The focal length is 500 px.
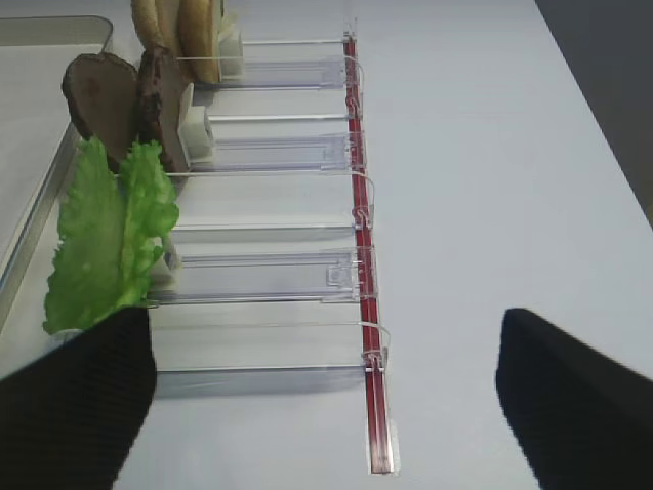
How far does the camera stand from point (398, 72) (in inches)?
18.22

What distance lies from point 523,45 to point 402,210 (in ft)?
0.813

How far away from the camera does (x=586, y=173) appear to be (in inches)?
15.08

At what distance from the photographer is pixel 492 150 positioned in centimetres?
39.9

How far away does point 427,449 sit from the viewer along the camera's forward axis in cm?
26.9

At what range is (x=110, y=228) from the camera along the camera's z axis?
0.228 metres

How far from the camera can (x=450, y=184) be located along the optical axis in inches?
14.94

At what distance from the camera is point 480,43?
1.600ft

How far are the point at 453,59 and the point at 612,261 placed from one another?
242 mm

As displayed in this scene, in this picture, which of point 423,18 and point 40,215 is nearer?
point 40,215

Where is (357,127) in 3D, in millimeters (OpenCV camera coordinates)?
(26, -99, 418)

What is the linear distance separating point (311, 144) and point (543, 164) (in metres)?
0.184

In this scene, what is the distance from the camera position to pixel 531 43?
48.5 cm

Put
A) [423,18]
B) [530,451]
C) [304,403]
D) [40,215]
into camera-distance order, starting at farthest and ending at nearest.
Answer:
[423,18] → [40,215] → [304,403] → [530,451]

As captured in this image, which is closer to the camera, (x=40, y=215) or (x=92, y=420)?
(x=92, y=420)

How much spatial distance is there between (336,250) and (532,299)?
5.12 inches

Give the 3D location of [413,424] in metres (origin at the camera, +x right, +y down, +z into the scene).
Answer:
(0.047, 0.098, 0.277)

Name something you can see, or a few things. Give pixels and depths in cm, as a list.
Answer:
- red strip [358, 204]: 36.8 cm
- lettuce [107, 240]: 22.5 cm
